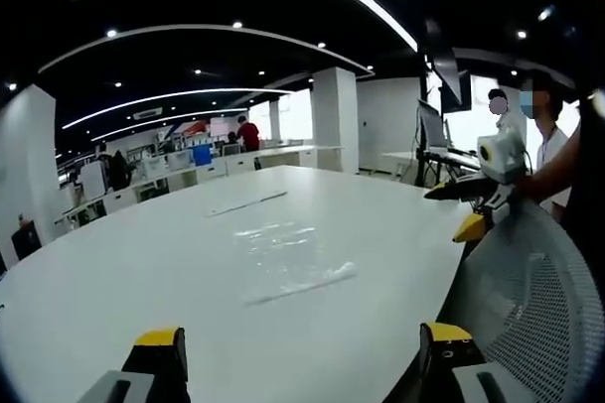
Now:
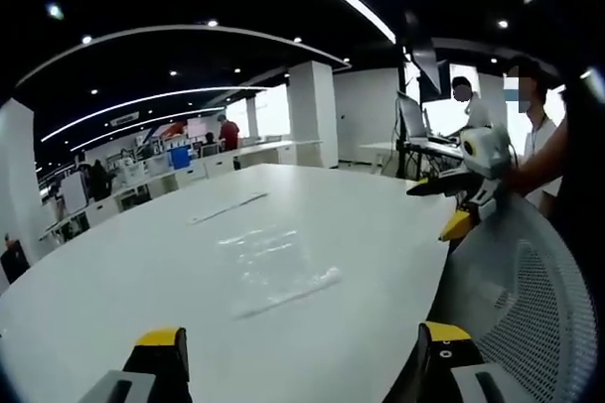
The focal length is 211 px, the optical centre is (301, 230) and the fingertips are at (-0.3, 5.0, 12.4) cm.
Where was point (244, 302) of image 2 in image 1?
[257, 290]
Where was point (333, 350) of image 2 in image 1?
[342, 342]
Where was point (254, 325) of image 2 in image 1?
[266, 313]
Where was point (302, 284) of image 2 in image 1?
[316, 276]
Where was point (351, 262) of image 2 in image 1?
[366, 259]
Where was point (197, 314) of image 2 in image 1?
[206, 303]
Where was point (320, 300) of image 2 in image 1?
[334, 293]
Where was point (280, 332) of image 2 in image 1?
[290, 320]
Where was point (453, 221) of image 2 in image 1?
[467, 223]
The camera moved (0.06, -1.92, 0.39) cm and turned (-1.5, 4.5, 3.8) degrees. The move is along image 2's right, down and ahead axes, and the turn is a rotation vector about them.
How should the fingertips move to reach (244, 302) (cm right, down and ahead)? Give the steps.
Match in image 1: (257, 290)
Lens distortion: too large to triangulate
Depth ≈ 27.8 cm
Right of the camera ≈ -8.0 cm
Down from the camera ≈ 10.1 cm
From the fingertips = (right, down, depth) - fingertips = (-8.0, 10.1, 27.8) - (-0.3, 5.0, 12.4) = (-7.7, 5.1, 15.4) cm
Between the fingers? no
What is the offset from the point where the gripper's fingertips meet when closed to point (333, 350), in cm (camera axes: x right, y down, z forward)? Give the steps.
Match in image 1: (342, 342)
Lens distortion: too large to triangulate
Depth ≈ 20.1 cm
Right of the camera ≈ 3.4 cm
Down from the camera ≈ 13.1 cm
From the fingertips = (right, down, depth) - fingertips = (3.4, 13.1, 20.1) - (-0.3, 5.0, 12.4) = (3.7, 8.1, 7.7) cm
Between the fingers? no
